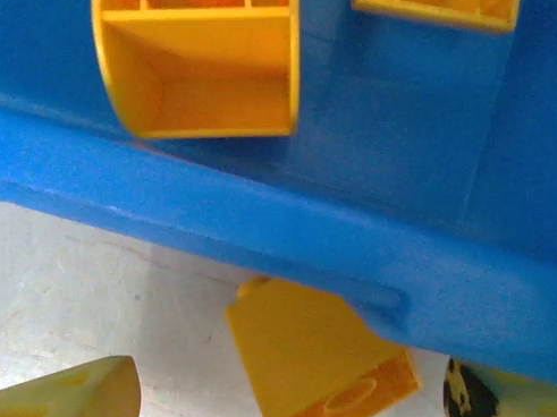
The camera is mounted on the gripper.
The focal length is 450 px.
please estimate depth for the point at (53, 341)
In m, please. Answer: 0.115
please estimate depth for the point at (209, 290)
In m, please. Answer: 0.114
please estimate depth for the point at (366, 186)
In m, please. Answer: 0.111
